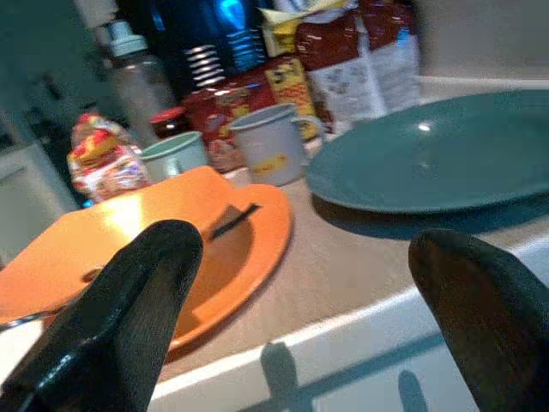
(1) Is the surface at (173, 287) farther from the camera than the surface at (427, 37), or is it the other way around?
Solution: the surface at (427, 37)
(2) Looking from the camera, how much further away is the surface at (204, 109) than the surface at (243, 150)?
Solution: approximately 9.3cm
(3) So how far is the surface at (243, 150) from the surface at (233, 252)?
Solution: approximately 15.3cm
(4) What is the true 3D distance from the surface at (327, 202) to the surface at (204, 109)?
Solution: approximately 26.3cm
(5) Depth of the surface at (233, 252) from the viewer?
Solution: approximately 29.2cm
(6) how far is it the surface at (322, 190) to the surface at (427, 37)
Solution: approximately 33.8cm
